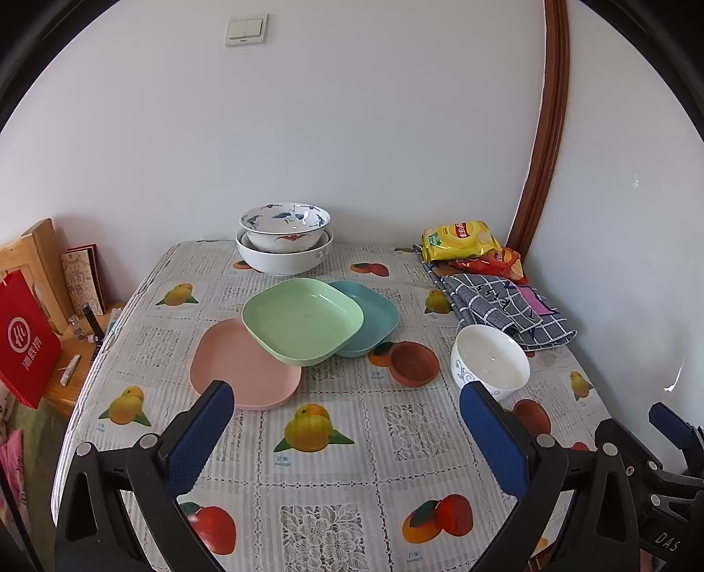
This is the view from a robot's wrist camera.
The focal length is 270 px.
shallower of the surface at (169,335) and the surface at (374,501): the surface at (374,501)
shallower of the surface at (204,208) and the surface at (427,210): the surface at (204,208)
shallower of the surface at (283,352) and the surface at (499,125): the surface at (283,352)
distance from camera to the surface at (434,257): 591 millimeters
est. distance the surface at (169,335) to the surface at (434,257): 555 millimeters
